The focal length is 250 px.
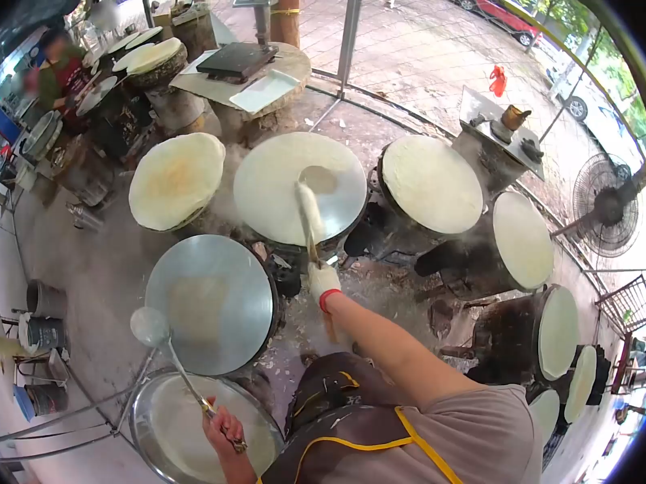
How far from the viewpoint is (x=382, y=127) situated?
6.373ft

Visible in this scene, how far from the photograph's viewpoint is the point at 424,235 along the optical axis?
29.33 inches

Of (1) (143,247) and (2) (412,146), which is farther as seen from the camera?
(1) (143,247)

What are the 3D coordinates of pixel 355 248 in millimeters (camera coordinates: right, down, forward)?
(155, 30, 1186)

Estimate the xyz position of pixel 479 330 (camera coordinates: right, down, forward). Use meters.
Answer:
(0.845, 0.467, 1.072)

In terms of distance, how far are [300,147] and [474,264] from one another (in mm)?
779

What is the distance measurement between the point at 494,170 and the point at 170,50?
195.5 cm

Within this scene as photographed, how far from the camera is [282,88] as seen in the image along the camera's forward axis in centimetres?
96.3

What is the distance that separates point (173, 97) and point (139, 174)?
97.5cm

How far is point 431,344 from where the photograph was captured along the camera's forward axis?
1.396 meters

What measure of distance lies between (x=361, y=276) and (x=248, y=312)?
100.9cm

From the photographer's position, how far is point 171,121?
4.925 ft

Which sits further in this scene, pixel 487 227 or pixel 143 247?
pixel 143 247

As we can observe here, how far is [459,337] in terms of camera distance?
1.432 metres

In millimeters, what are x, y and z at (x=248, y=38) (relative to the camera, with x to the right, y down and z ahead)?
(-953, -2779, 2396)

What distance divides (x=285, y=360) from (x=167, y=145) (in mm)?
1247

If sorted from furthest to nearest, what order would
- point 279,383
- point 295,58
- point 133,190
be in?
1. point 279,383
2. point 295,58
3. point 133,190

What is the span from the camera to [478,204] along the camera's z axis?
0.748 meters

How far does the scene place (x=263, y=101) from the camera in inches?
36.95

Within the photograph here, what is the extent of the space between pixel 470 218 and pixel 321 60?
2.775m

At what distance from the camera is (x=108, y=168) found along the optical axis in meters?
1.425

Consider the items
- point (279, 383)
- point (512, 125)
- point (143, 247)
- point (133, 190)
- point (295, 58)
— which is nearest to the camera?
point (133, 190)

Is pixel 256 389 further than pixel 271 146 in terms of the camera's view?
Yes
